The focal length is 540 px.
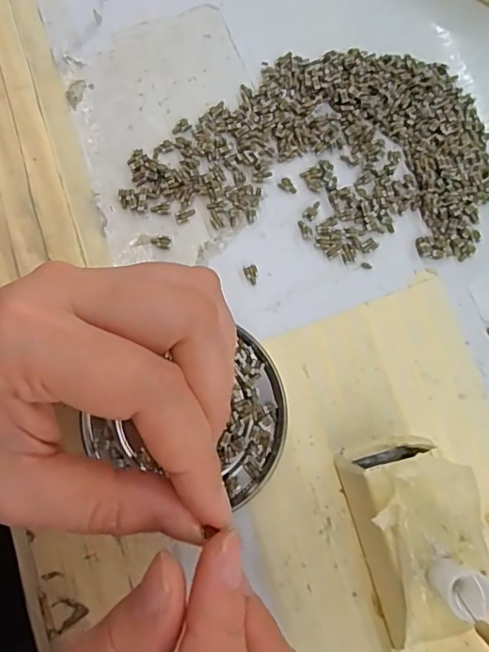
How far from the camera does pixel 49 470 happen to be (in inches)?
5.98

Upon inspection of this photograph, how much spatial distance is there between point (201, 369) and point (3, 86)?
0.17 m

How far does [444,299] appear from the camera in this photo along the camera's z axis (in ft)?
0.82

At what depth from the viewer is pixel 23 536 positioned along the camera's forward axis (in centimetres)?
21.0

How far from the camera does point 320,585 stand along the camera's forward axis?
0.23 metres

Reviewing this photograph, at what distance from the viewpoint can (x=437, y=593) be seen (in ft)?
0.66

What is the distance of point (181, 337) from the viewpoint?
0.14 meters

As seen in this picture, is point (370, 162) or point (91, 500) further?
point (370, 162)

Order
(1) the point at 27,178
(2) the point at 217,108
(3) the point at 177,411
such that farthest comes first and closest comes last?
(2) the point at 217,108
(1) the point at 27,178
(3) the point at 177,411

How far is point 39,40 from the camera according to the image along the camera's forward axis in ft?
0.77

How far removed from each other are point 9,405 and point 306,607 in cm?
14.6

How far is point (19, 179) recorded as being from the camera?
0.22 metres

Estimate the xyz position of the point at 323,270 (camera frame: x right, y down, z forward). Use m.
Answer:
(0.033, -0.027, 0.241)

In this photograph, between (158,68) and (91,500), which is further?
(158,68)

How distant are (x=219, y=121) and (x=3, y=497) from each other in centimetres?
17.8

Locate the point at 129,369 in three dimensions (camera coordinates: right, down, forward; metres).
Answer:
(-0.030, 0.010, 0.135)

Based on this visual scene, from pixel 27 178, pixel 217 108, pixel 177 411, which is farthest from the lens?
pixel 217 108

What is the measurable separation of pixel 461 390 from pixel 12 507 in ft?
0.60

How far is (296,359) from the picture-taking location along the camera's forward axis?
9.26 inches

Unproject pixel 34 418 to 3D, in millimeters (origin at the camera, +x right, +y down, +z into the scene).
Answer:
(-61, 25, 150)

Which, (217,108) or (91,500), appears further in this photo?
(217,108)

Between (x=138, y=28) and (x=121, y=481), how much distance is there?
211 millimetres

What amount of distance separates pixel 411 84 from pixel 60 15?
173 mm
